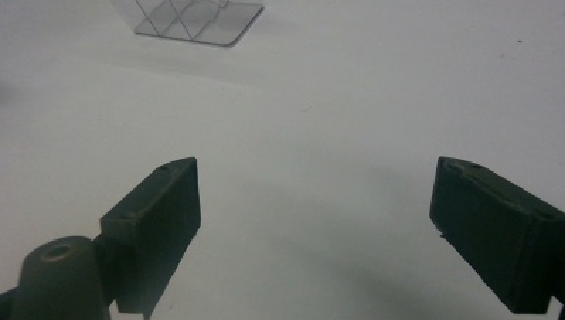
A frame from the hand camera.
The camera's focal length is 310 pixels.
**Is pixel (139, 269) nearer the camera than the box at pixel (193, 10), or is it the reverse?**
pixel (139, 269)

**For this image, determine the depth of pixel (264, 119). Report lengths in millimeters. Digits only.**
197

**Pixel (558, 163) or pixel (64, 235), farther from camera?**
pixel (64, 235)

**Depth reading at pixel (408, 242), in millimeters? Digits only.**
136

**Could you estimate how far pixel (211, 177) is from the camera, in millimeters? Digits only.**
182

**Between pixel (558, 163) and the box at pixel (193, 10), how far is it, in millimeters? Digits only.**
255

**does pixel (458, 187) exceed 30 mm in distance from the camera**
Yep

